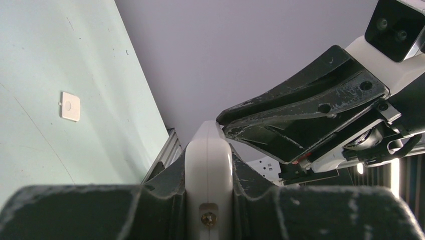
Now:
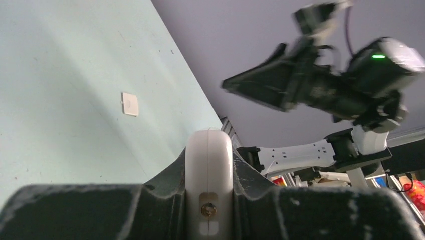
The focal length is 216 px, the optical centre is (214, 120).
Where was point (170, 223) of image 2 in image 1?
on the gripper
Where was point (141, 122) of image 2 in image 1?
[81, 129]
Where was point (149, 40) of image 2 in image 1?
[102, 35]
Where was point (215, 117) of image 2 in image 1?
[162, 127]
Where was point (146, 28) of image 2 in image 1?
[101, 20]
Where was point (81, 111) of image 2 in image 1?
[2, 111]
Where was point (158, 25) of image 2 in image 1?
[115, 19]
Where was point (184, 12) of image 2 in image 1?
[146, 13]
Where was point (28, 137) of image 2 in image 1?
out of view
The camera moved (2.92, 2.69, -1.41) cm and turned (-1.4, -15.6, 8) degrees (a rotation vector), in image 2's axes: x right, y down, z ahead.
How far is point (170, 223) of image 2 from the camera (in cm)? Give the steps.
Match in image 1: it moves with the camera, so can't triangulate
Estimated depth ≈ 6.0 cm
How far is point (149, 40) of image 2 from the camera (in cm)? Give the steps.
Match in image 1: (102, 35)
Lens distortion: small
Without the rotation = (102, 35) rotated by (1.4, 15.6, -8) degrees = (158, 49)
Parallax in x = 158 − 149 = 9 px, too small to triangulate
Estimated depth ≈ 60.3 cm
